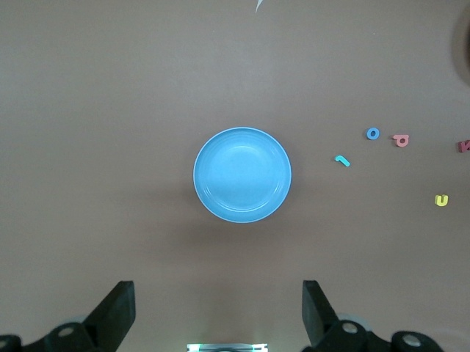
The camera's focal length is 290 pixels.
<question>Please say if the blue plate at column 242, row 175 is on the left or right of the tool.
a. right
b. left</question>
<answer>a</answer>
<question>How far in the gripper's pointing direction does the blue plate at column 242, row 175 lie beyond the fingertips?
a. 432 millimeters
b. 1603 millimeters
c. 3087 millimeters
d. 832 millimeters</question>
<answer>a</answer>
